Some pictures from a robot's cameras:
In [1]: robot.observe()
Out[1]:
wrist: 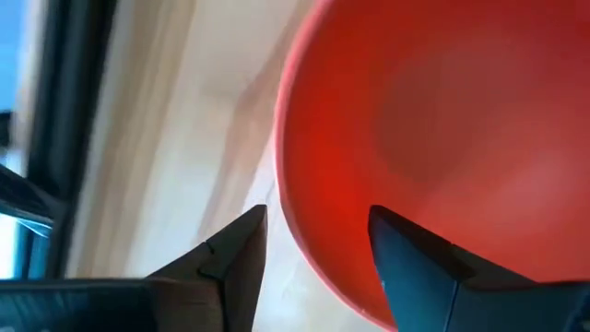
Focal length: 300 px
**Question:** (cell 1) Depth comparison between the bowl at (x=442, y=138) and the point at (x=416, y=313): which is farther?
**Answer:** the bowl at (x=442, y=138)

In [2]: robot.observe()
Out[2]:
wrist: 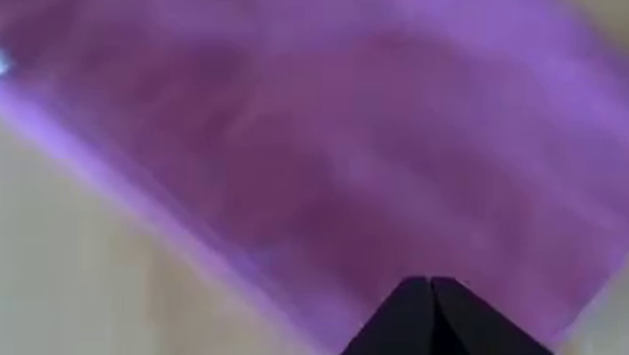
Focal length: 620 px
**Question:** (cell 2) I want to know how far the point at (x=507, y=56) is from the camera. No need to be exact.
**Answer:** 178 millimeters

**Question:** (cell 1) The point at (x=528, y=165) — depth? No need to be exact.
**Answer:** 148 millimeters

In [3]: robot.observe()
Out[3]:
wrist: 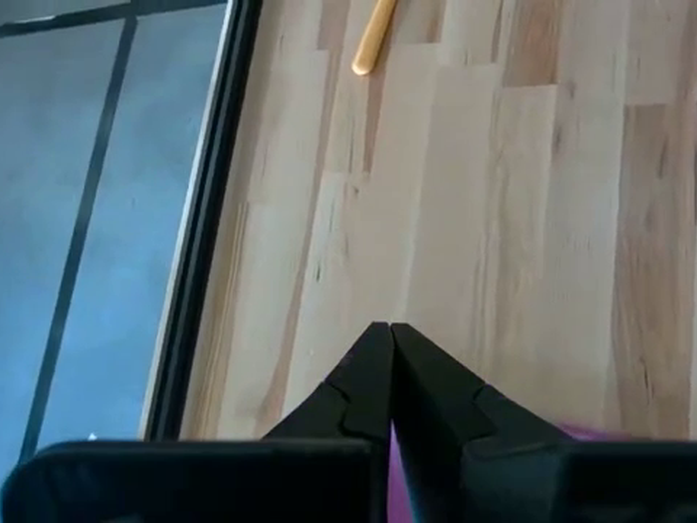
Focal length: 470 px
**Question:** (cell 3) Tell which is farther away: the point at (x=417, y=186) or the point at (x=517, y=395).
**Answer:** the point at (x=417, y=186)

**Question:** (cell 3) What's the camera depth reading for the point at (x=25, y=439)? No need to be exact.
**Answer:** 1680 millimeters

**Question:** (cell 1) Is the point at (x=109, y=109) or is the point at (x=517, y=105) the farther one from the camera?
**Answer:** the point at (x=109, y=109)

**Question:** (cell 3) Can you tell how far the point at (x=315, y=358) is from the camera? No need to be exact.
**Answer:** 370 millimeters

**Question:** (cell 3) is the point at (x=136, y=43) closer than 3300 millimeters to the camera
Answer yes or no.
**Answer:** yes

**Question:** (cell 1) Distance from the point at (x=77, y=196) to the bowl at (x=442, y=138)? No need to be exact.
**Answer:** 213 millimeters

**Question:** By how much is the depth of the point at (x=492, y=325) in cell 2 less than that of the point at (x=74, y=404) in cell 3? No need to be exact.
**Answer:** 1536 millimeters

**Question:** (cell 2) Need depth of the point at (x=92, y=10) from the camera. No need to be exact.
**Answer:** 190 millimeters

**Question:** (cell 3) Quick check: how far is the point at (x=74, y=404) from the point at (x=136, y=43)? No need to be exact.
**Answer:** 1381 millimeters

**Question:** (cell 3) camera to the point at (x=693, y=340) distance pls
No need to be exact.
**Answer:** 279 millimeters

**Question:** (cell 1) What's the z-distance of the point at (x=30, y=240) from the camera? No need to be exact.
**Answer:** 169 millimeters

